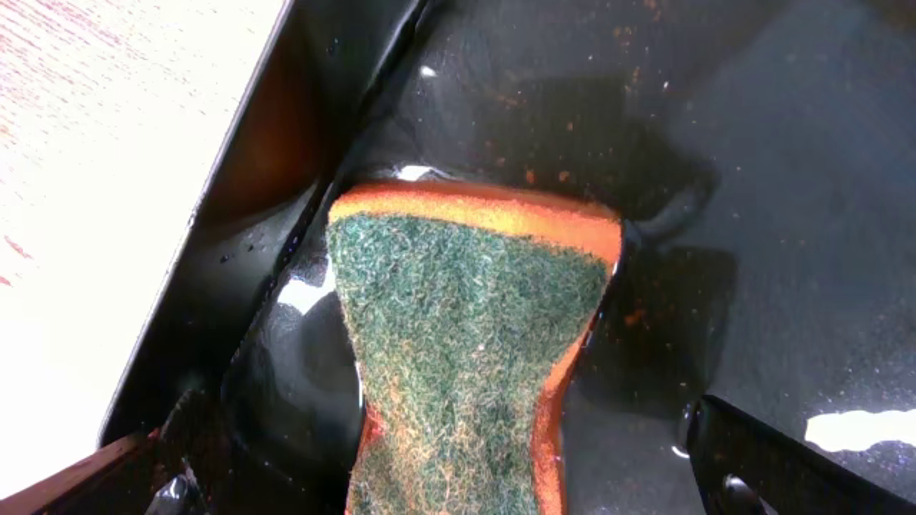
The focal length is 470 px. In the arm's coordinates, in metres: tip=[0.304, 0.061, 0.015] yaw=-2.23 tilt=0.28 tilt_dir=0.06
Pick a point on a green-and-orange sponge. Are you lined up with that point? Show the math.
Green-and-orange sponge: pixel (465, 344)
Going straight down, the gripper lands at: (457, 421)
Offset right in the picture ≈ 0.001 m
Offset up in the picture ≈ 0.016 m
Picture right, in the arm's axes = (cos(yaw), sin(yaw)) = (cos(-2.23), sin(-2.23)) = (-0.612, -0.790)
Picture up, in the arm's axes = (-sin(yaw), cos(yaw)) = (0.790, -0.612)
Move = offset right · picture right + offset up · picture up = 0.001 · (-0.612, -0.790) + 0.016 · (0.790, -0.612) = (0.012, -0.011) m
New position = tip + move = (0.304, 0.061) + (0.012, -0.011) = (0.316, 0.050) m
Length of the move = √(0.012² + (-0.011)²) = 0.016 m
Lined up (within 0.02 m)? 0.016 < 0.02, so yes
